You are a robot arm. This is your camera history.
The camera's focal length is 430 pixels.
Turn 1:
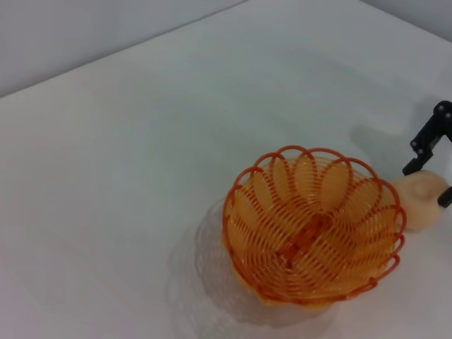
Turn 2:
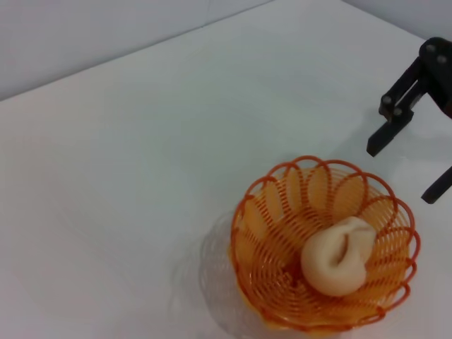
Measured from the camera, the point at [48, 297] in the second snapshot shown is 34 cm away.
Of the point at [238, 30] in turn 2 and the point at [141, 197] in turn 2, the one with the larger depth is the point at [238, 30] in turn 2.
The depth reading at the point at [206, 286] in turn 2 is 36 cm.
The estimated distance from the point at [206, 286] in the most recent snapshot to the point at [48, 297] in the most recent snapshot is 12 cm.
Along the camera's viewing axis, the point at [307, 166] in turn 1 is 43 cm out.
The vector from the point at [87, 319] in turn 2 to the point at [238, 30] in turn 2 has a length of 47 cm.
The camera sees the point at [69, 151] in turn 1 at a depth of 45 cm.
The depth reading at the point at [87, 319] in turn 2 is 33 cm.
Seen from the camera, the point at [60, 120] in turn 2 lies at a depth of 47 cm.
